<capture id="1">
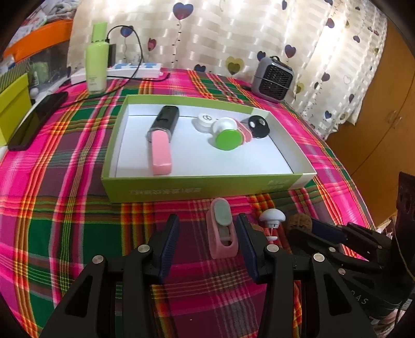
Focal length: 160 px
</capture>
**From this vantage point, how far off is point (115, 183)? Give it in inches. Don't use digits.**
four inches

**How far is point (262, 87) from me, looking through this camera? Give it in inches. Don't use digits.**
fifteen inches

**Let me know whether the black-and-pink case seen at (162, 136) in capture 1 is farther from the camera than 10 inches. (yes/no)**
no

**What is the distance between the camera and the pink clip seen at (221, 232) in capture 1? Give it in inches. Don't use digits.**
five inches

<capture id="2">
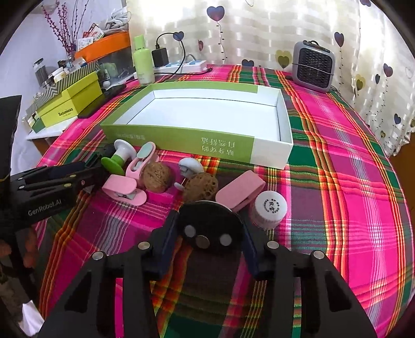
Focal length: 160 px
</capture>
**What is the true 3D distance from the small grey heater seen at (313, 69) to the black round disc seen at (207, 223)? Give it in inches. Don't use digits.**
seventeen inches

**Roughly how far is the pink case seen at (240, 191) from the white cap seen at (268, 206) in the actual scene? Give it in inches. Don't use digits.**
one inch

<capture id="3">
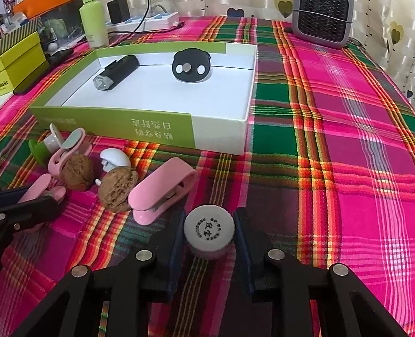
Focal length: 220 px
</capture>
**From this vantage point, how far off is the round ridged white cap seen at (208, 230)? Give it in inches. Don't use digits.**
four inches

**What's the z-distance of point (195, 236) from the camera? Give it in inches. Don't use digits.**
four inches

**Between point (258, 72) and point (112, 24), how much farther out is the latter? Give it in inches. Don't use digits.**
seven inches

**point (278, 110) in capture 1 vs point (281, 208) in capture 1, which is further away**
point (278, 110) in capture 1

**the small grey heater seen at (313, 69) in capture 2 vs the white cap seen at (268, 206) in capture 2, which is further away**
the small grey heater

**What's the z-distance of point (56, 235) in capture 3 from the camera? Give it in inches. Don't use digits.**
five inches

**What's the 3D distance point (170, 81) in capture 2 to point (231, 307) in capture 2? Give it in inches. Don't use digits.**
eighteen inches

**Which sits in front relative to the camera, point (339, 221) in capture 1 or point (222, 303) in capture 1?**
point (222, 303) in capture 1

